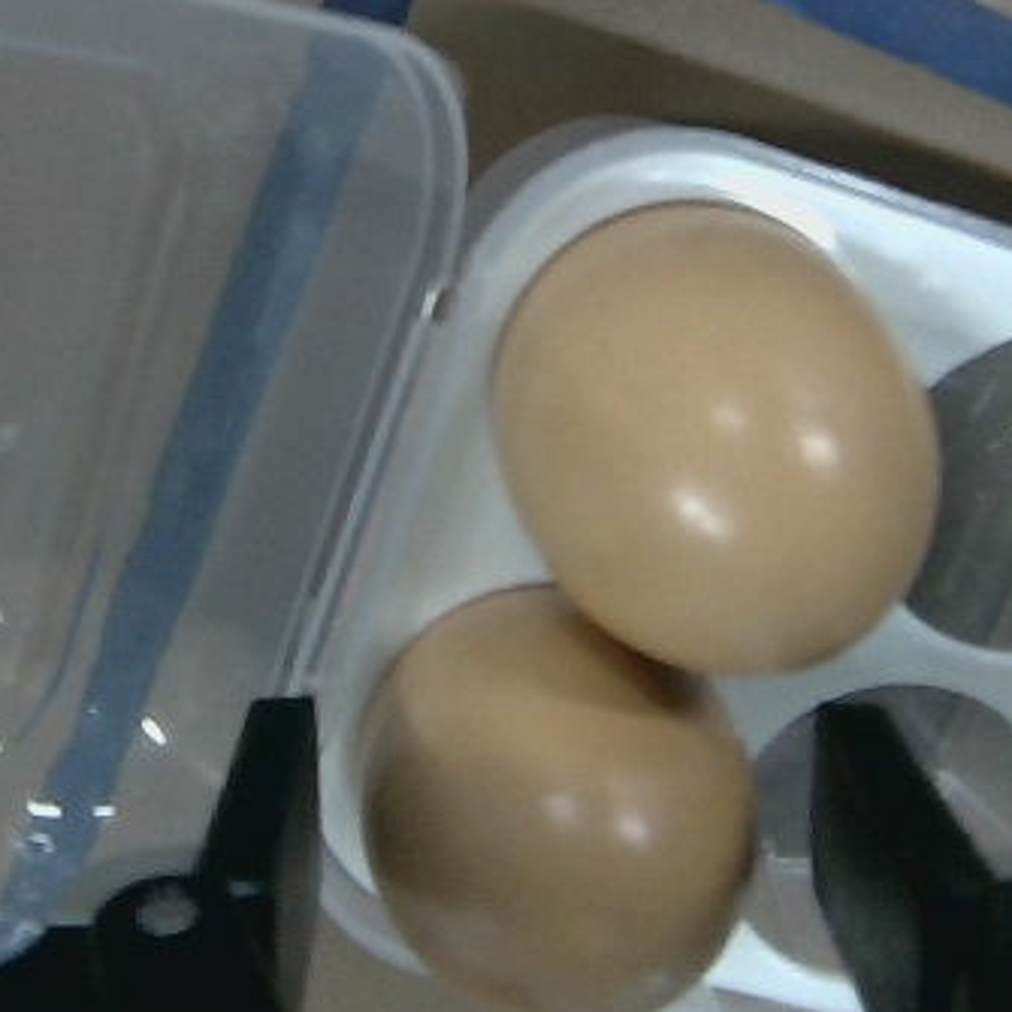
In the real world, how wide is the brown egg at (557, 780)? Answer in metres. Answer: 0.04
